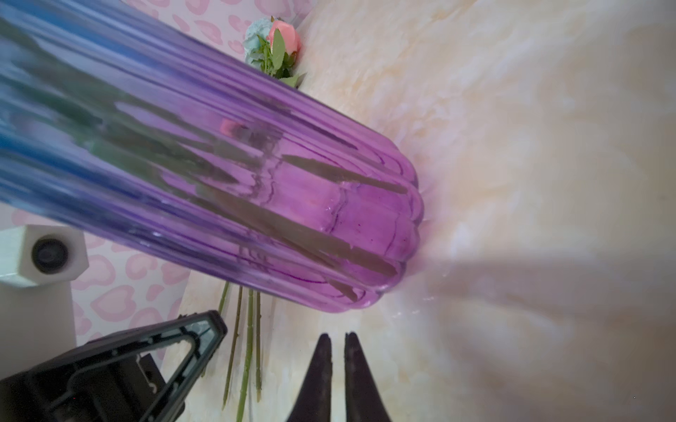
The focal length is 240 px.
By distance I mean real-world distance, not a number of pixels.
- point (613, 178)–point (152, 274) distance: 74.3 centimeters.
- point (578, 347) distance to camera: 7.9 centimeters.
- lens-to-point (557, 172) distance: 9.6 centimeters.
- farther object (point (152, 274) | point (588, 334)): Point (152, 274).
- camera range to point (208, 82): 8.2 centimeters.
